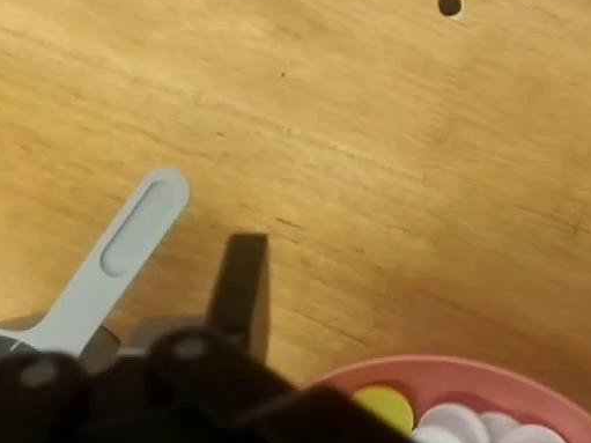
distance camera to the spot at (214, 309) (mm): 131
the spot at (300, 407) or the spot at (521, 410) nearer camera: spot at (300, 407)
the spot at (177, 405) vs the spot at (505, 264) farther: spot at (505, 264)
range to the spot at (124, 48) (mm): 365
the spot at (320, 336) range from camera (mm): 359
